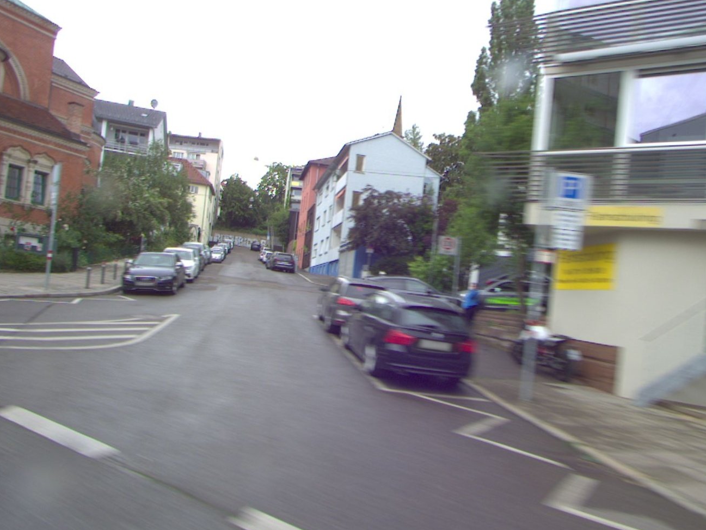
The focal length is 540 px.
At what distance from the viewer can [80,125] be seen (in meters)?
29.5

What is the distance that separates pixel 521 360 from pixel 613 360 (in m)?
2.34

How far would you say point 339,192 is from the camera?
44.7 meters

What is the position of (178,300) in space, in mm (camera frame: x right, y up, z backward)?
(-5731, -1151, -17802)

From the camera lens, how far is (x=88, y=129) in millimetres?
33978

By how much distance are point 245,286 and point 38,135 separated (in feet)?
41.8

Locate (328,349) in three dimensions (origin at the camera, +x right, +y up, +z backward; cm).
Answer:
(-52, -176, -1144)

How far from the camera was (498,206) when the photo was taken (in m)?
15.7

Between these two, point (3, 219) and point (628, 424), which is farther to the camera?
point (3, 219)

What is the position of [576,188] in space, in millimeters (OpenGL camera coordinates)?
(3668, 1197, -8798)

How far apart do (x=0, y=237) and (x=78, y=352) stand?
60.1ft

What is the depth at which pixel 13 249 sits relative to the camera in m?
21.9

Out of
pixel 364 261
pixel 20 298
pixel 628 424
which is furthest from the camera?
pixel 364 261

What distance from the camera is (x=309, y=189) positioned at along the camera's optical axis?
67186 mm

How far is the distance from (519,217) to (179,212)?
3081 centimetres

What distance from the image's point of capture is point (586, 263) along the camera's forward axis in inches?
445

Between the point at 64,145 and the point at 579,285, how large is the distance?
2686 centimetres

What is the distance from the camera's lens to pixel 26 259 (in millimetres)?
21852

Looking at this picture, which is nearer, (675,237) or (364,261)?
(675,237)

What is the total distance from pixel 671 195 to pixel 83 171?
28553mm

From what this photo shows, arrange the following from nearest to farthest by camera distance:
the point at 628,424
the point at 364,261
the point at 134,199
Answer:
the point at 628,424
the point at 134,199
the point at 364,261

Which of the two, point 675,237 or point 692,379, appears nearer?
point 692,379

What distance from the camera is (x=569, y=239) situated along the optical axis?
344 inches
